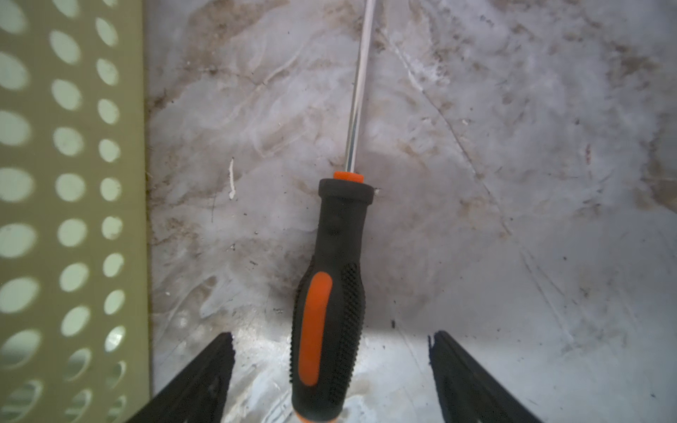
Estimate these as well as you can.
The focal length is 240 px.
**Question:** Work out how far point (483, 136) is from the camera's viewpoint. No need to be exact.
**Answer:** About 5 in.

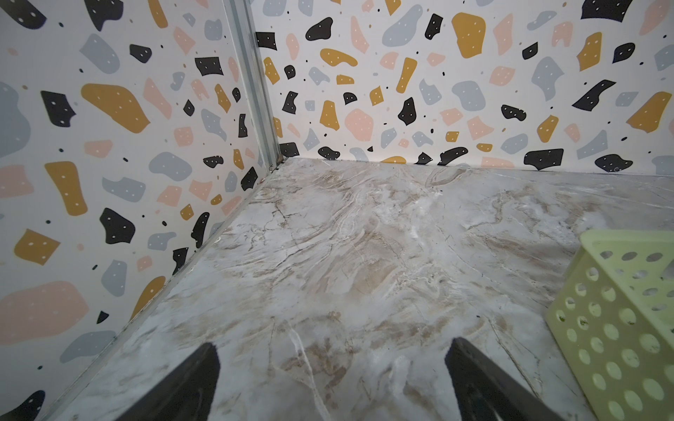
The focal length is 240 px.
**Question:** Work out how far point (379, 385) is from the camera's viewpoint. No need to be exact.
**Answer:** About 7 in.

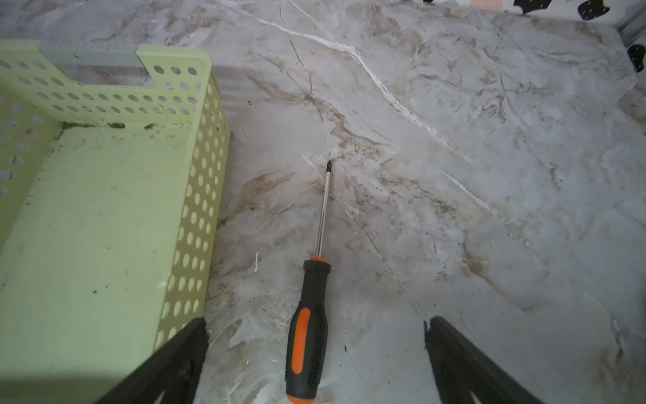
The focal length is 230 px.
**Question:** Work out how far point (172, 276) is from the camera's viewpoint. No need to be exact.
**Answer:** About 6 in.

